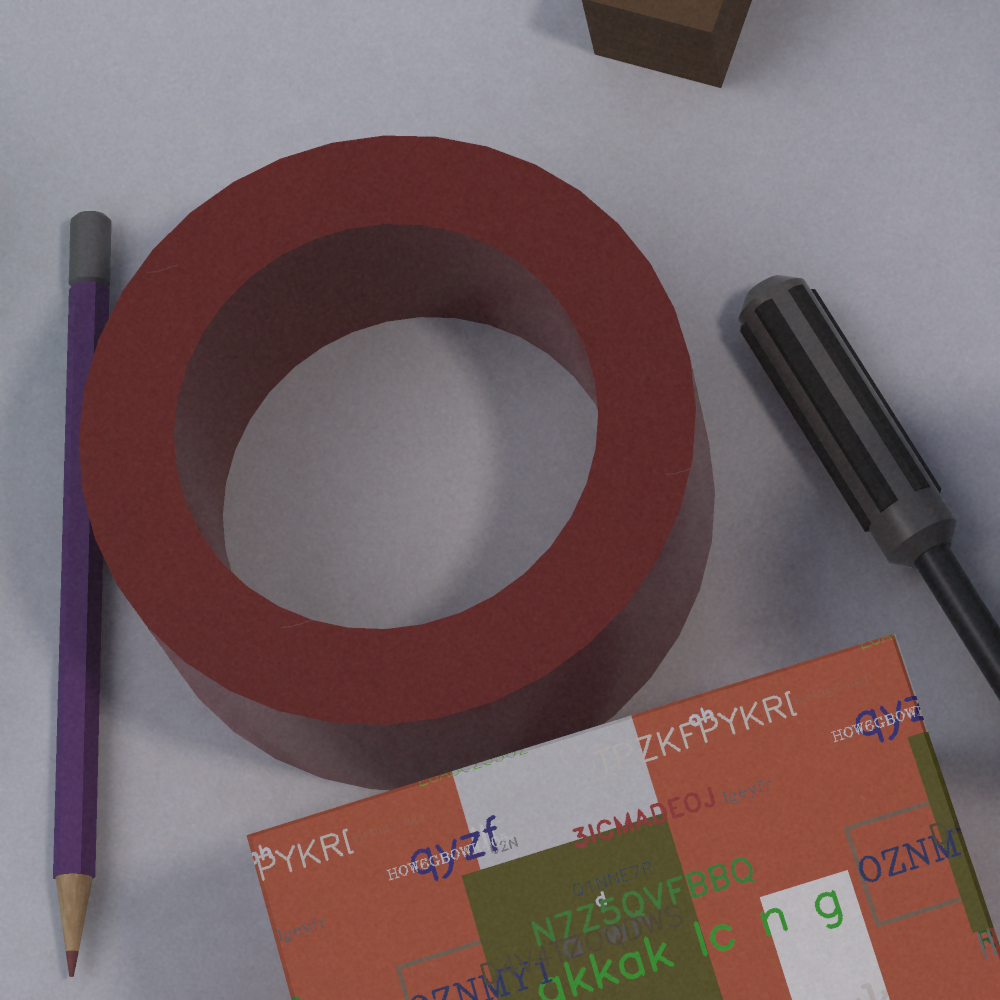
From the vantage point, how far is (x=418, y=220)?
747mm

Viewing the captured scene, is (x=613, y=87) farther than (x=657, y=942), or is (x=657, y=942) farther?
(x=613, y=87)

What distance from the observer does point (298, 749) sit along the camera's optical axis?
74.9 centimetres

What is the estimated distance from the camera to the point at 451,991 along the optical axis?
67.5cm

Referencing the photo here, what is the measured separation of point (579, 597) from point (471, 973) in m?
0.078

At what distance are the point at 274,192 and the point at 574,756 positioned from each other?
0.130m

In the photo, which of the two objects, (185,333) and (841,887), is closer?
(841,887)

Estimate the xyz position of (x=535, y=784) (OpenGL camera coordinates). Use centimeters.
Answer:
(0.6, -4.7, -68.4)

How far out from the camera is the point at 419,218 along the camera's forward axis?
74.7cm

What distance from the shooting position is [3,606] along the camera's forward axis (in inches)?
30.90

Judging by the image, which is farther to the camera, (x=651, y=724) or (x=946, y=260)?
(x=946, y=260)

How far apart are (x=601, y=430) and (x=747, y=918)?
0.331 feet

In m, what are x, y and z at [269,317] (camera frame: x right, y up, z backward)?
(-0.043, 0.034, -0.767)

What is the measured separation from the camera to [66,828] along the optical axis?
0.762 m

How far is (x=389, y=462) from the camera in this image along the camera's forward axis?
2.574 feet

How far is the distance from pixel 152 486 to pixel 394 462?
2.49 inches

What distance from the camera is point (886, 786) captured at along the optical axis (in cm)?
67.7
